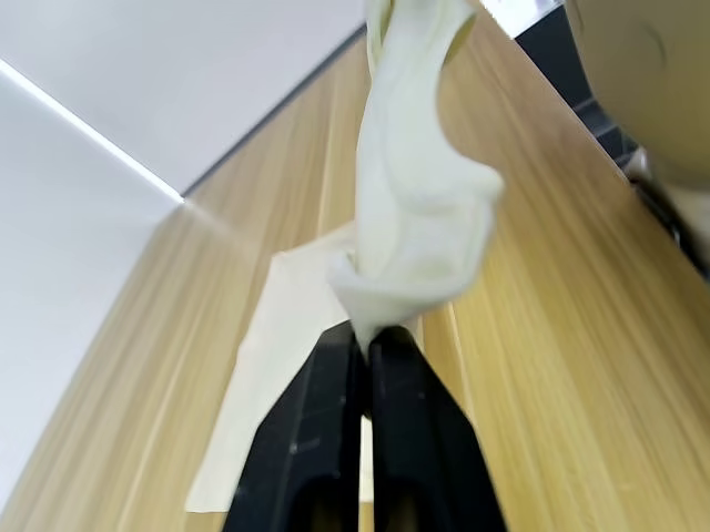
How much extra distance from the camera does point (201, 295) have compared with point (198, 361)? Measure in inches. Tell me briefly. Point (201, 295) sits 3.8 inches further back.
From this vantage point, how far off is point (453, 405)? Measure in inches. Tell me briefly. That's 2.5 inches.
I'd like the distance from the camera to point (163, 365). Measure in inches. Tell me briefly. 18.6 inches or so.
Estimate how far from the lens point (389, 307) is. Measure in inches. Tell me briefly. The depth is 3.1 inches.
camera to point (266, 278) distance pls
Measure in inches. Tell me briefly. About 16.9 inches from the camera.
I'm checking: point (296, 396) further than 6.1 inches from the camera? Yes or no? no
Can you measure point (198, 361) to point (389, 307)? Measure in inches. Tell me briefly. They're about 16.4 inches apart.
